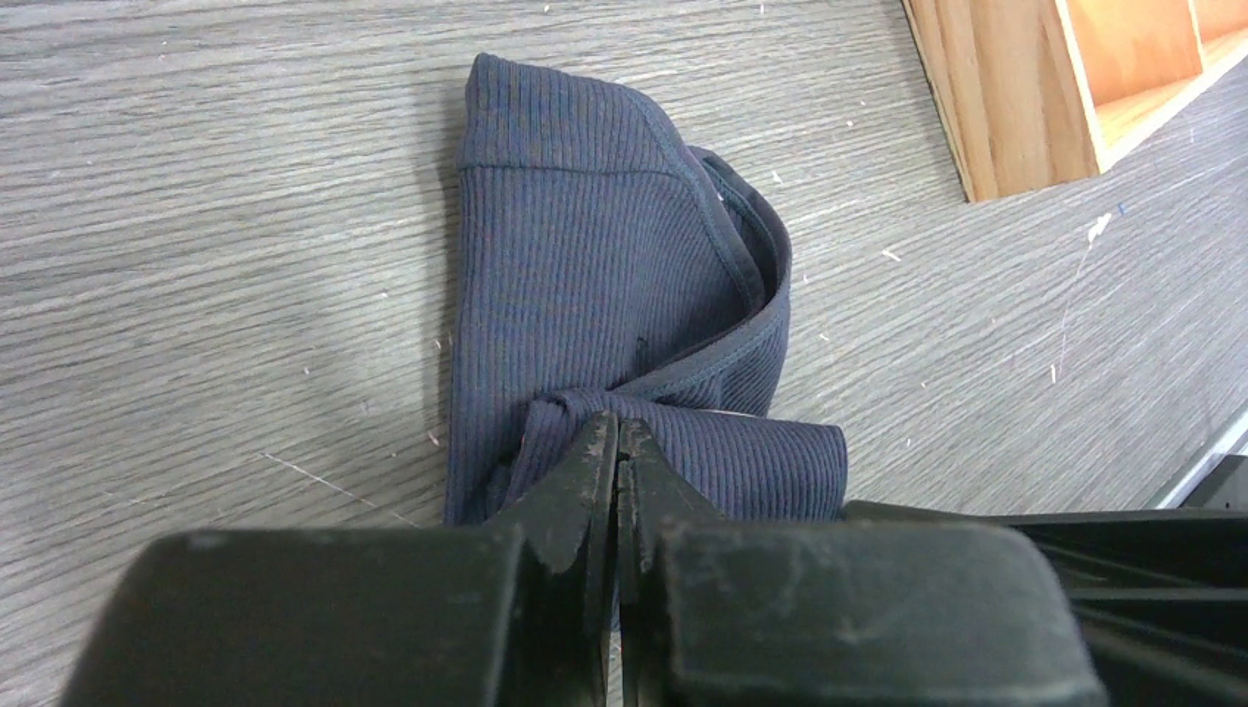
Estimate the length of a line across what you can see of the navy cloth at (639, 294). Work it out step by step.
Physical size: about 8.6 cm
Edge pixels: (459, 288), (787, 300)
Apparent size = sqrt((787 - 459)^2 + (300 - 288)^2) = 328 px
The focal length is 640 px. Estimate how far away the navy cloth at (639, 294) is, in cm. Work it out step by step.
Depth = focal length * physical size / apparent size = 640 * 8.6 / 328 = 16.8 cm
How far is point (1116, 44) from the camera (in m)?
0.29
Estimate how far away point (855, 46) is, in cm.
23.1
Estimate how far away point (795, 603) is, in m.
0.03
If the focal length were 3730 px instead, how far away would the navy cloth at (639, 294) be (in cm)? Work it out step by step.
Depth = focal length * physical size / apparent size = 3730 * 8.6 / 328 = 97.8 cm
